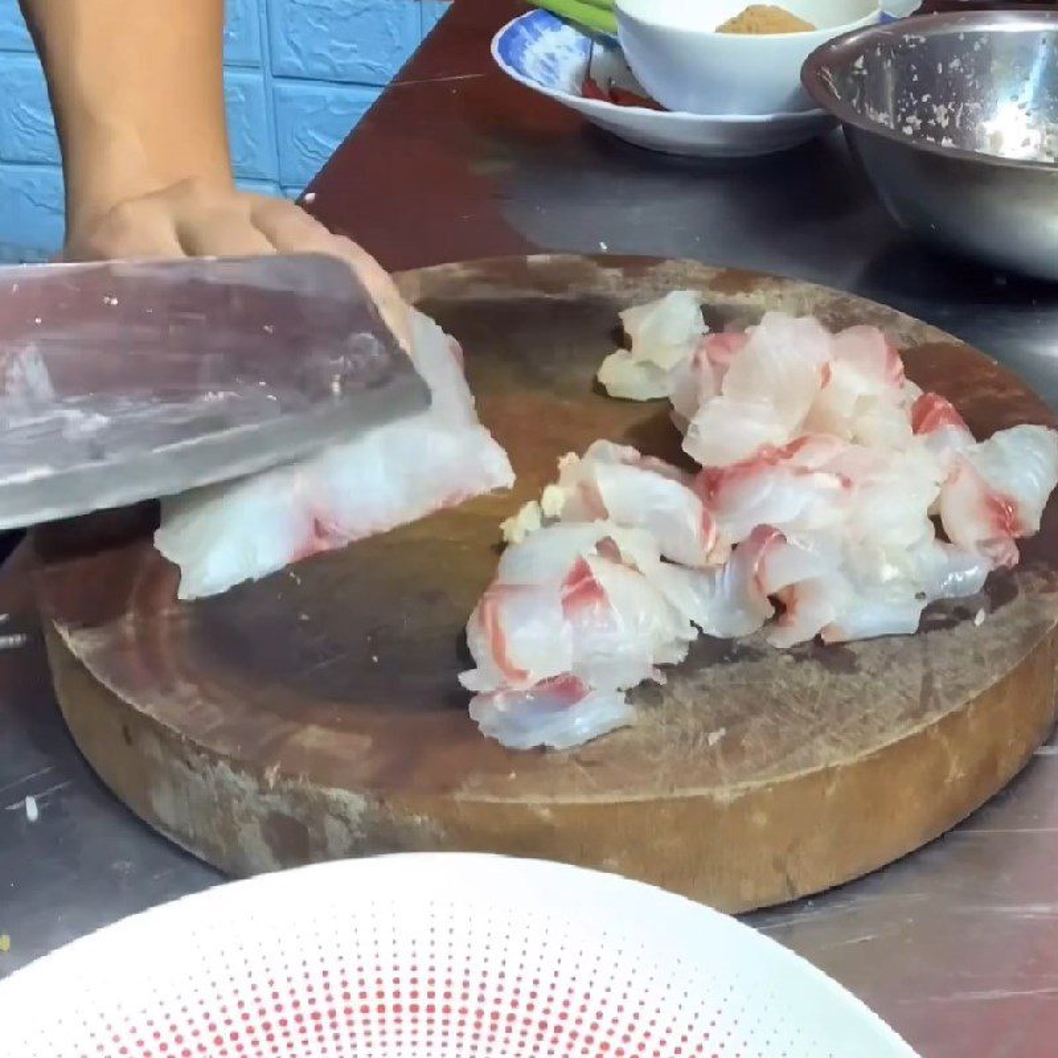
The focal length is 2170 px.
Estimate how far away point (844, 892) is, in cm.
74.0
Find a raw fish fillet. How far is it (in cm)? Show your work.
Location: (340, 487)
Edge pixels: (176, 564), (478, 421)
Apparent span = sqrt((478 - 176)**2 + (564 - 421)**2) = 334 px
Physical span ~ 12.6 cm
Distance = focal length * physical span / apparent span = 2170 * 12.6 / 334 = 81.9 cm
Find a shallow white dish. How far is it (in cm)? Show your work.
Location: (640, 127)
Edge pixels: (492, 42), (807, 140)
Apparent span = sqrt((807 - 492)**2 + (140 - 42)**2) = 330 px
Physical span ~ 17.5 cm
Distance = focal length * physical span / apparent span = 2170 * 17.5 / 330 = 115.1 cm
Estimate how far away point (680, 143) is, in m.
1.144
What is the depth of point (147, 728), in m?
0.742
